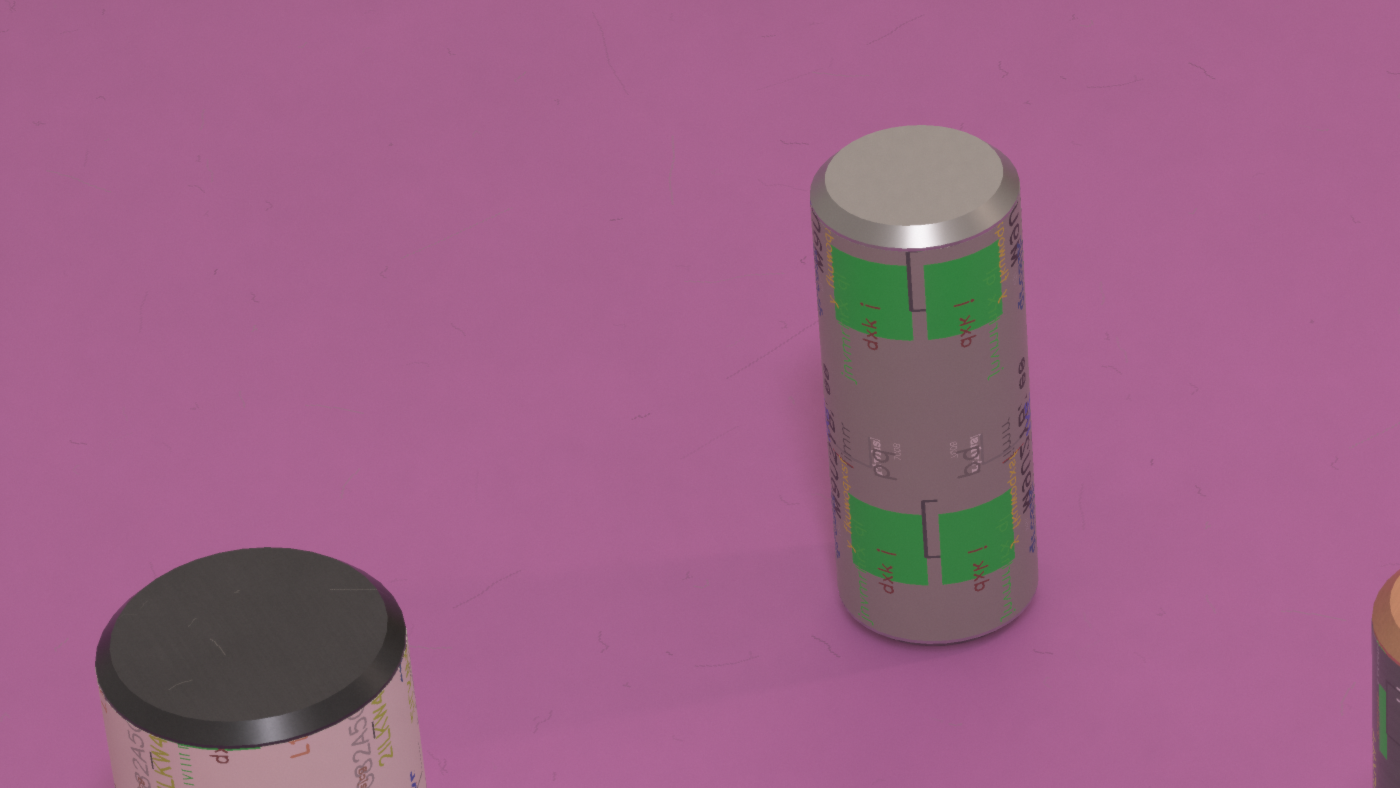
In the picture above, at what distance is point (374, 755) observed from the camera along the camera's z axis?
1416mm

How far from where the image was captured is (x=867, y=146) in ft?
5.01

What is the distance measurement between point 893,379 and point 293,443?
219 mm

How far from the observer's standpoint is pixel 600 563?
5.301ft

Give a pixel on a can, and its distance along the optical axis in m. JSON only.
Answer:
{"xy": [926, 383], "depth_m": 1.522}

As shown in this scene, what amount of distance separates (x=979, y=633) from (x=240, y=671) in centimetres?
24.1

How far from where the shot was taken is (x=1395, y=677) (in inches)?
53.42

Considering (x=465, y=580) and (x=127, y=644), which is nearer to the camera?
(x=127, y=644)

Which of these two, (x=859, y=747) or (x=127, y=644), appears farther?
(x=859, y=747)

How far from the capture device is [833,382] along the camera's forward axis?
5.050ft

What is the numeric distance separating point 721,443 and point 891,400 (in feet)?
0.45

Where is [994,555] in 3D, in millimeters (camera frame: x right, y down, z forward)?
(76, 42, 1560)

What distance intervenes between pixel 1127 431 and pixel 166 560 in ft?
0.87

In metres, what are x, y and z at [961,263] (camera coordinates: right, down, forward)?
(0.065, -0.033, 1.502)

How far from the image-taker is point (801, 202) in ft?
5.73

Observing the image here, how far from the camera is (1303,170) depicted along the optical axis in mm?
1742

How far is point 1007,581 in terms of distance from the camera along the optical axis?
5.144 ft

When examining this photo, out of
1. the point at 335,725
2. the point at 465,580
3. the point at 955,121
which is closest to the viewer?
the point at 335,725
